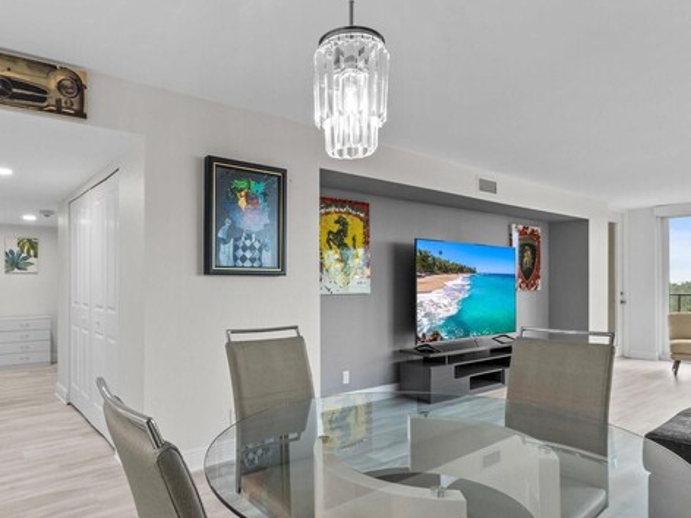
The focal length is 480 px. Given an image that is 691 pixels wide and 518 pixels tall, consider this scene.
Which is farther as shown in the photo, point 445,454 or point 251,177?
point 251,177

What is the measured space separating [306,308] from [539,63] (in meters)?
2.14

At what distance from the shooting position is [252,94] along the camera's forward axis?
304cm

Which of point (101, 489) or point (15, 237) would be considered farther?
point (15, 237)

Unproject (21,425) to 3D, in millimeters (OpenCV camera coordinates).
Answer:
(-2734, 1402, 3796)

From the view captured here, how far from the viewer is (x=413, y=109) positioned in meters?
3.37

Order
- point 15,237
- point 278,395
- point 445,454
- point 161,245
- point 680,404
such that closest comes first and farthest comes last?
point 445,454 < point 278,395 < point 161,245 < point 680,404 < point 15,237

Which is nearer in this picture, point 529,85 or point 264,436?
point 264,436

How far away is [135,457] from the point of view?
0.80 metres

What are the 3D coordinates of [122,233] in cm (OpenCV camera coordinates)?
(-151, -17, 314)

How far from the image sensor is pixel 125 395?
3.05 metres

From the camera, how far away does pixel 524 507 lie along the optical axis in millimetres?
1374

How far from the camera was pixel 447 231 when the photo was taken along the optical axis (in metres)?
5.59

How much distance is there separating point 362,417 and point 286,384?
1.31 ft

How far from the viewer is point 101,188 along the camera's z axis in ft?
12.2

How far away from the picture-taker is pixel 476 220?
237 inches

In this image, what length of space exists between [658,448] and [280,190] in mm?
2548

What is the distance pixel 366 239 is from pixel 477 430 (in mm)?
2840

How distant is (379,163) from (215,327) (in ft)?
6.48

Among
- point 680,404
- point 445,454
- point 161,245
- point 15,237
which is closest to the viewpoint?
point 445,454

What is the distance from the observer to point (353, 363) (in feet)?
14.8

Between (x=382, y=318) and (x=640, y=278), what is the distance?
520cm

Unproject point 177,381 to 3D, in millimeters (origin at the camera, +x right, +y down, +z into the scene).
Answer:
(-1055, 770, 2900)
